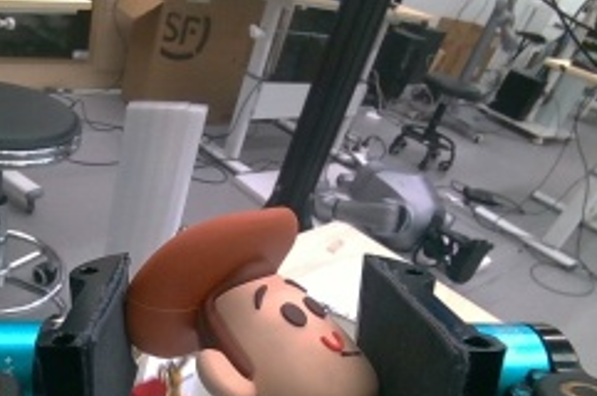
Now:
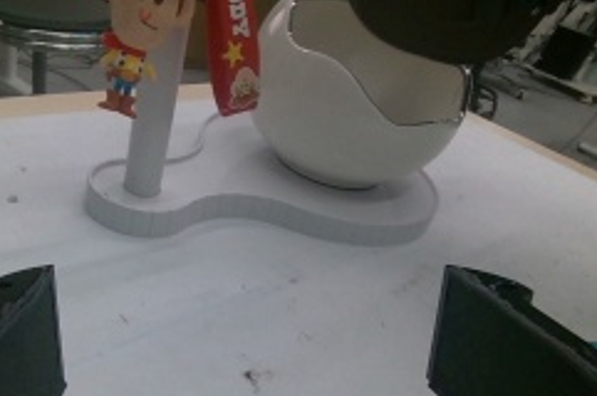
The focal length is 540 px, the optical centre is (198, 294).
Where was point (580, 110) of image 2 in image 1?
[533, 153]
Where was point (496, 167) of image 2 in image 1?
hidden
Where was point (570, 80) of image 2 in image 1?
[523, 121]
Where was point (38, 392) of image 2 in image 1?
on the gripper
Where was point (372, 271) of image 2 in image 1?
out of view
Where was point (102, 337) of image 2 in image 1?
out of view
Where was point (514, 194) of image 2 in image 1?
out of view
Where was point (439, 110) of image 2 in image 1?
out of view
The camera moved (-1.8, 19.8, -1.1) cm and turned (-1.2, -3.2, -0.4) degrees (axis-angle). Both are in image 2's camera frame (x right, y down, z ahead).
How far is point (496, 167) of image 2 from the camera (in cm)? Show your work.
Match in image 1: hidden, so can't triangulate
Depth: about 49.0 cm
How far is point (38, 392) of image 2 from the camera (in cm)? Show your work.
Match in image 1: it moves with the camera, so can't triangulate
Depth: about 9.1 cm
